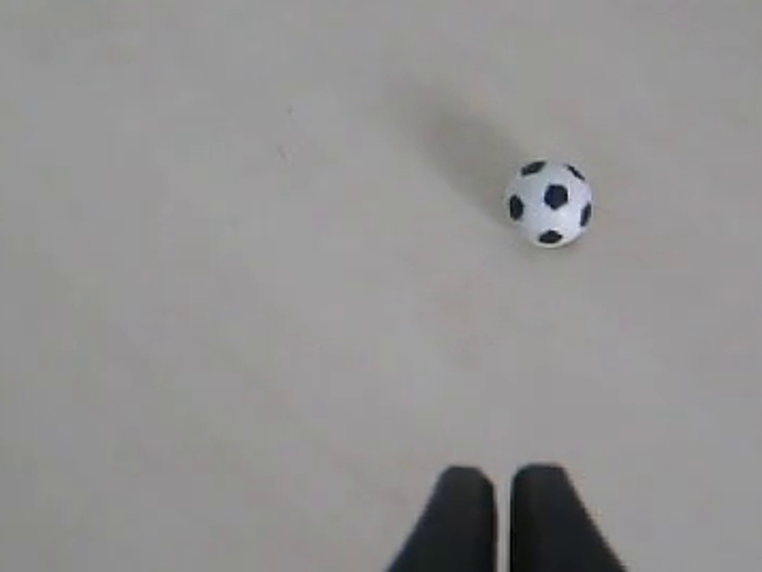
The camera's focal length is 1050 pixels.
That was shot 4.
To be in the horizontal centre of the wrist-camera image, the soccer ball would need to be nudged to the left.
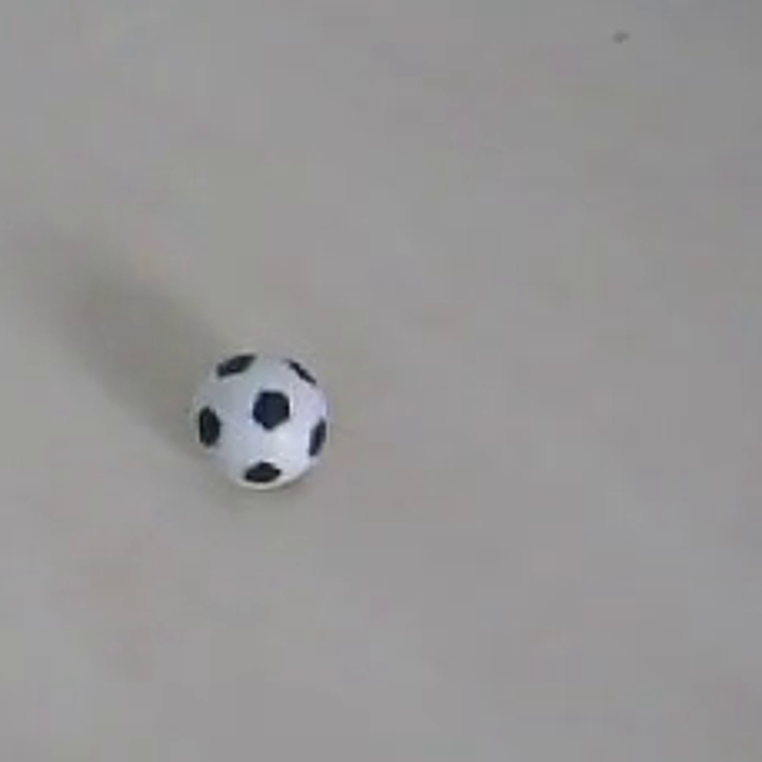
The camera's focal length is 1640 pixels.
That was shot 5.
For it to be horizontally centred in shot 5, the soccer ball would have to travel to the right.
